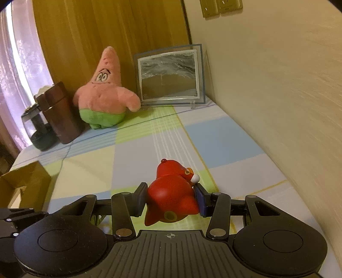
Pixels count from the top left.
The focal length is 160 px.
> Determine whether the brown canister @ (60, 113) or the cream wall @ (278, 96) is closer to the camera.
the cream wall
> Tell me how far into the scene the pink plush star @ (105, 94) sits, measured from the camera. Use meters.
0.393 m
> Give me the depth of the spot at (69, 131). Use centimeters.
44.9 cm
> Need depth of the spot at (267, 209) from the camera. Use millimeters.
71 mm
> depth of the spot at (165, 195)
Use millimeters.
114 mm
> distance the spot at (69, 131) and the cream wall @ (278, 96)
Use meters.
0.555 m
